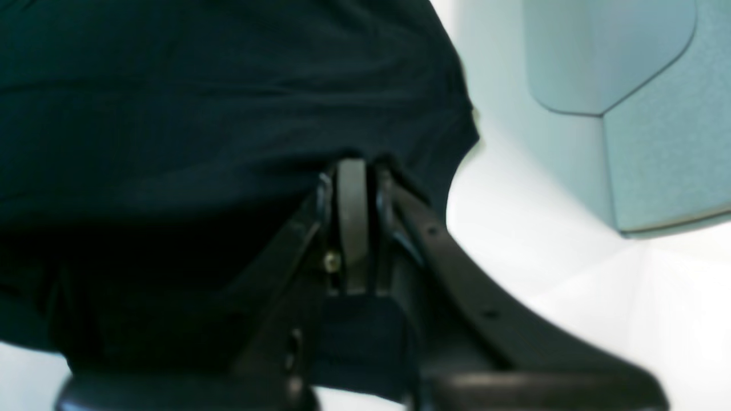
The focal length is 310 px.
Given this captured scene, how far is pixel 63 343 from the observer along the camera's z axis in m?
0.187

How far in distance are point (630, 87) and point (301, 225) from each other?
0.292 m

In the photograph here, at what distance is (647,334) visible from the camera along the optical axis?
0.731ft

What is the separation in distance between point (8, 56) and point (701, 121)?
51.5 centimetres

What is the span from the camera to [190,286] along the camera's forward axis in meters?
0.206

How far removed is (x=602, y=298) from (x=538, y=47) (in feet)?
0.722

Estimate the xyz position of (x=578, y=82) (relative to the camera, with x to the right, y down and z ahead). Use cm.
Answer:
(18.9, -11.0, 27.6)

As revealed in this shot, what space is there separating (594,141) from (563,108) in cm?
3.8

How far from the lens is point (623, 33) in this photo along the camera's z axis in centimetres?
25.8

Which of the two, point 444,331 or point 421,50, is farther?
point 421,50

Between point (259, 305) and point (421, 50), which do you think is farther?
point (421, 50)

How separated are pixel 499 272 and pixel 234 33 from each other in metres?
0.292

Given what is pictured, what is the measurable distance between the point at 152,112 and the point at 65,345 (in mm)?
171

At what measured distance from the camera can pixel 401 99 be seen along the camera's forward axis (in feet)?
0.858

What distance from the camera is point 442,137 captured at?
0.255 meters

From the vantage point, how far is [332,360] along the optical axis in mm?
198

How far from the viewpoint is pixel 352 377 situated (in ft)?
0.657

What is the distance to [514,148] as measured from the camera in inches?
10.09

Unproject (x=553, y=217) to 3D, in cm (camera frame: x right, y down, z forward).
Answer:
(14.5, 0.9, 24.2)

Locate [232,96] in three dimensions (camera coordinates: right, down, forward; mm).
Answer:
(-109, -90, 255)
